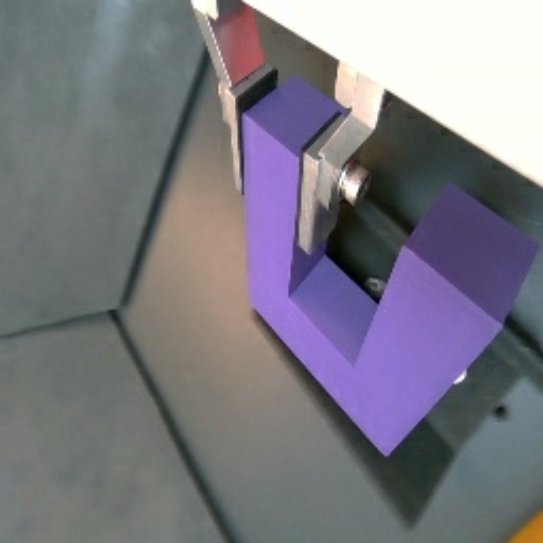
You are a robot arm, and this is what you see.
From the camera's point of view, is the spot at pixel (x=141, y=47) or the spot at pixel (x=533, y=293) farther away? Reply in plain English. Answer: That's the spot at pixel (x=141, y=47).
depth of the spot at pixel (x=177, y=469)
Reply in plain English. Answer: Approximately 0.292 meters.
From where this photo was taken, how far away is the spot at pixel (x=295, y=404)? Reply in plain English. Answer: Depth: 0.236 meters.
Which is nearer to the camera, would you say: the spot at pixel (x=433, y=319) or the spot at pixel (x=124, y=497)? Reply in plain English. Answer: That's the spot at pixel (x=433, y=319).
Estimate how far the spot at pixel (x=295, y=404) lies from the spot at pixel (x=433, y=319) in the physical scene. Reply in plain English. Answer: The distance is about 0.151 meters.
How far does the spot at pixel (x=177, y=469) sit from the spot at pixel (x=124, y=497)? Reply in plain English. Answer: Just about 0.047 meters.
